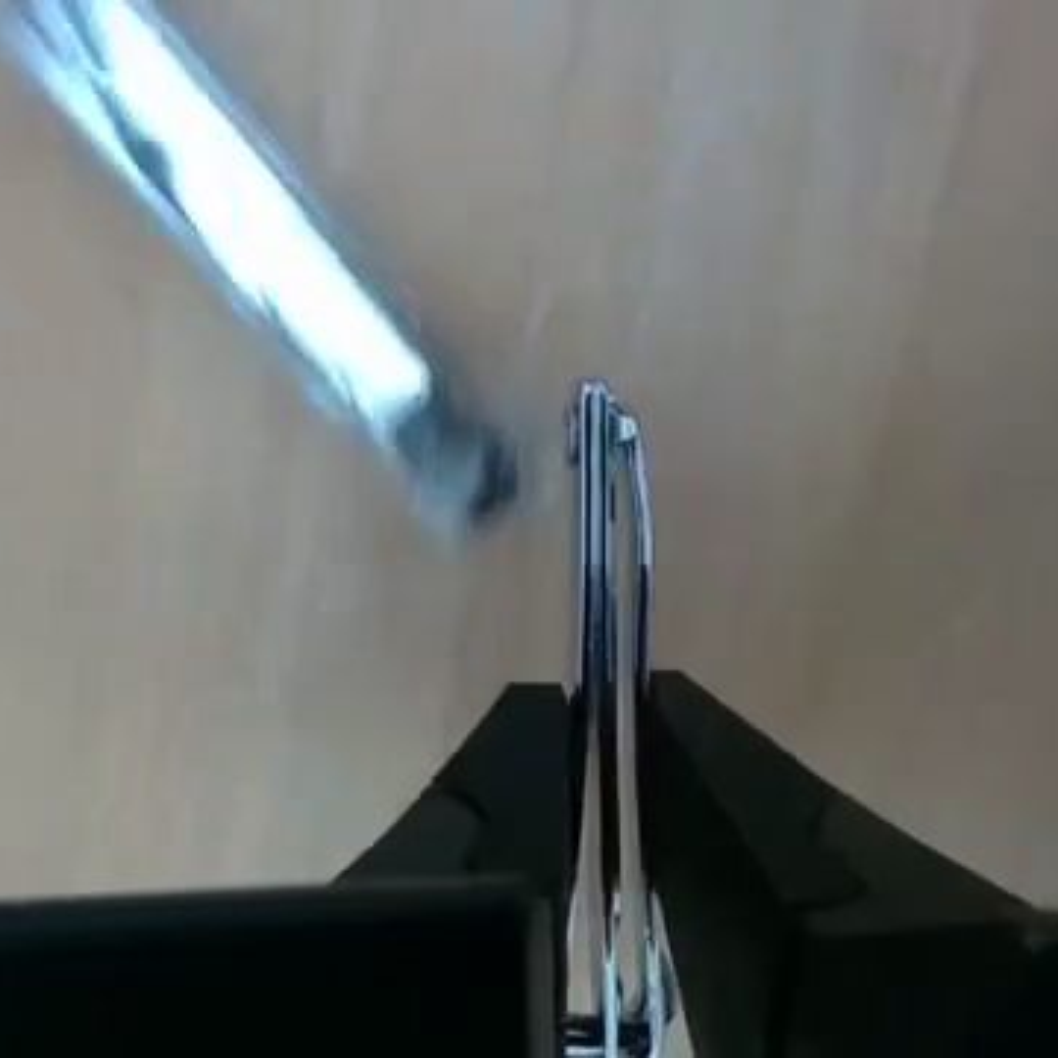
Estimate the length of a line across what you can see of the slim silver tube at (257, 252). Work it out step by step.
Actual size ≈ 1.5 cm
Edge pixels: (222, 285), (316, 200)
Size in pixels = sqrt((316 - 222)^2 + (285 - 200)^2) = 127 px
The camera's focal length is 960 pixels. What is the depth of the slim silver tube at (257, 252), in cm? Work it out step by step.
Distance = focal length * actual size / size in pixels = 960 * 1.5 / 127 = 11.3 cm
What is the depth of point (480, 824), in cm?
6.9
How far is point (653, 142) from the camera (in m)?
0.110
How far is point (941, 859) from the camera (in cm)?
6.5
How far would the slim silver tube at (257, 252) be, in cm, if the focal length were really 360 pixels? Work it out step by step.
Distance = focal length * actual size / size in pixels = 360 * 1.5 / 127 = 4.3 cm
